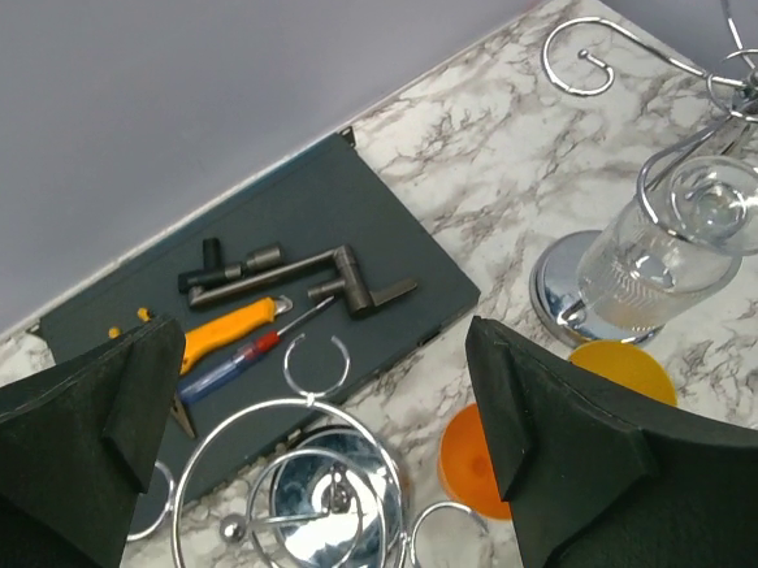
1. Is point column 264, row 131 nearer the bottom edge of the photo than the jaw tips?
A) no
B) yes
A
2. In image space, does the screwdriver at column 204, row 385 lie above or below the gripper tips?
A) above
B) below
B
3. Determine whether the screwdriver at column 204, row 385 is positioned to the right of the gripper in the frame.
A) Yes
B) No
B
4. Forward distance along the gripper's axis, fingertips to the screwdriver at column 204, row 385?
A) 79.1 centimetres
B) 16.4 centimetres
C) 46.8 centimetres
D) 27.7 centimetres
B
